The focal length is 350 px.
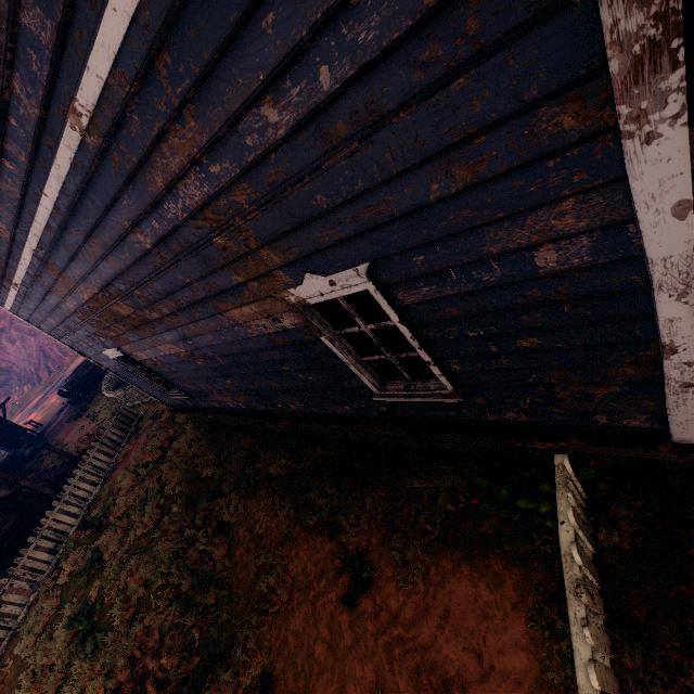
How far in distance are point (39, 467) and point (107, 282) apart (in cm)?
2075

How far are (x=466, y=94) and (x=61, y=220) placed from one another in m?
3.81

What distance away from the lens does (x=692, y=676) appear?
2553 mm

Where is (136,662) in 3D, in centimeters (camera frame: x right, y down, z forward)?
(-341, 509, 561)

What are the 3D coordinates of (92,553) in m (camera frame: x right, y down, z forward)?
(-6.48, 5.26, 8.84)

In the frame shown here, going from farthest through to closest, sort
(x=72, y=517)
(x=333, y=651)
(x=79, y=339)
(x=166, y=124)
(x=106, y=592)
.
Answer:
(x=72, y=517)
(x=106, y=592)
(x=79, y=339)
(x=333, y=651)
(x=166, y=124)

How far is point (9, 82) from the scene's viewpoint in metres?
2.21

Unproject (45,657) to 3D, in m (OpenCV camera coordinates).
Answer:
(-6.45, 6.63, 7.41)

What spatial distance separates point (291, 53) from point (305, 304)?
1.69m

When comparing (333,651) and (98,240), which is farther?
(333,651)

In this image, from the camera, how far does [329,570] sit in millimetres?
5082

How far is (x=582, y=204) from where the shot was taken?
155 centimetres

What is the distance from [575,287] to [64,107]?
3.28m

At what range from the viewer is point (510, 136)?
144 centimetres

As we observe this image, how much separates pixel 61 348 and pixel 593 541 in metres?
55.4

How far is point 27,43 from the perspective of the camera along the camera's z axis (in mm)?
1930

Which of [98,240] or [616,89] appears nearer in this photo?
[616,89]

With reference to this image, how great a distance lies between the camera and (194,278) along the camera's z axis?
3309mm

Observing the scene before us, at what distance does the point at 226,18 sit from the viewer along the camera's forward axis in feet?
4.82

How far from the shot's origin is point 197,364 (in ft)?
17.9

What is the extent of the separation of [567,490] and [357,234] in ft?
9.25

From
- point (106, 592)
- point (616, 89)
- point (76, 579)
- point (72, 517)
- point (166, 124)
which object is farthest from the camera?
point (72, 517)

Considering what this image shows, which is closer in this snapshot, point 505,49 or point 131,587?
point 505,49
